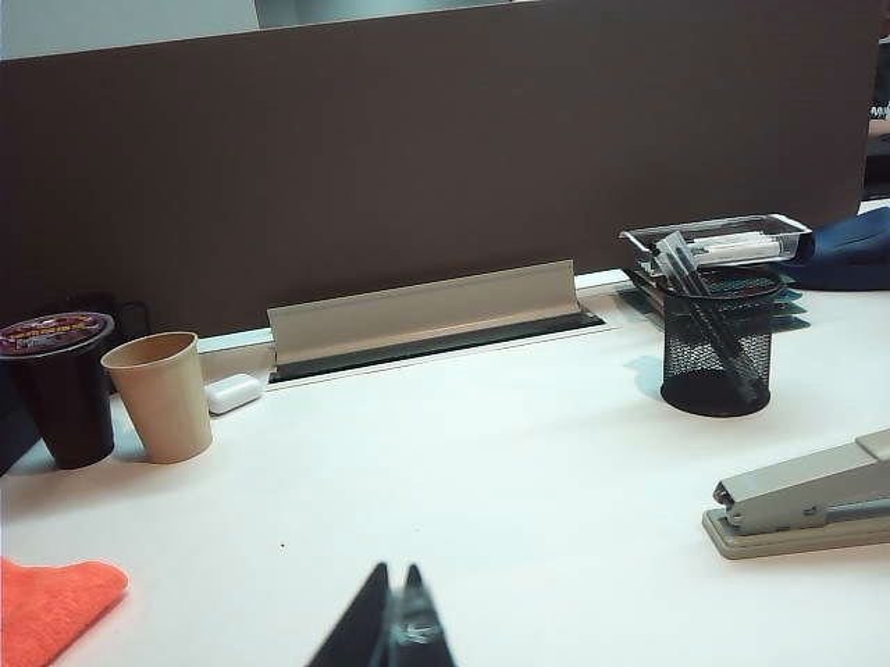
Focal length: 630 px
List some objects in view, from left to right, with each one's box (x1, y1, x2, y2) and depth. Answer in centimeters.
orange cloth: [0, 559, 128, 667], 34.6 cm
black cup: [0, 313, 114, 468], 50.0 cm
brown paper cup: [102, 332, 213, 463], 49.8 cm
clear plastic tray: [619, 214, 811, 277], 68.6 cm
black mesh pen holder: [661, 267, 783, 417], 48.7 cm
gray stapler: [702, 429, 890, 559], 34.7 cm

